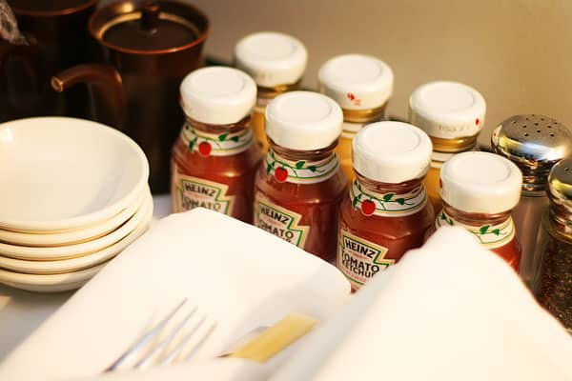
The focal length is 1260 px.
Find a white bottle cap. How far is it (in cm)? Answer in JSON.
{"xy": [392, 152], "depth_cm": 57.9}
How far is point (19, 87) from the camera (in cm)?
67.8
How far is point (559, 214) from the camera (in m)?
0.568
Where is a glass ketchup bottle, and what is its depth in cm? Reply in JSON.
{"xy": [302, 173], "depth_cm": 61.9}
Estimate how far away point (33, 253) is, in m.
0.565
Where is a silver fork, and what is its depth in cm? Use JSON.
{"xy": [162, 345], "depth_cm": 50.3}
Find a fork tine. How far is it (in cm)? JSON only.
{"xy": [144, 339], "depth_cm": 50.4}
